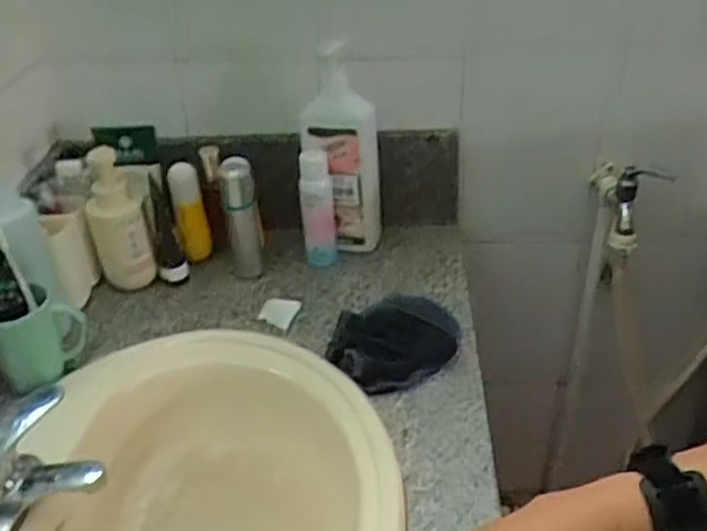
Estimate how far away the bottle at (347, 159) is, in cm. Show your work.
Endpoints: (333, 38), (346, 251)
True size ≈ 29.7 cm
Size in the image = √((346 − 333)² + (251 − 38)²) = 213 px
Focal length ≈ 740 px
Depth = focal length × true size ÷ size in the image = 740 × 29.7 ÷ 213 = 103.2 cm
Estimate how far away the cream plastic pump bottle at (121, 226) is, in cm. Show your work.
Endpoints: (101, 146), (135, 290)
True size ≈ 20.1 cm
Size in the image = √((135 − 101)² + (290 − 146)²) = 148 px
Depth = focal length × true size ÷ size in the image = 740 × 20.1 ÷ 148 = 100.5 cm
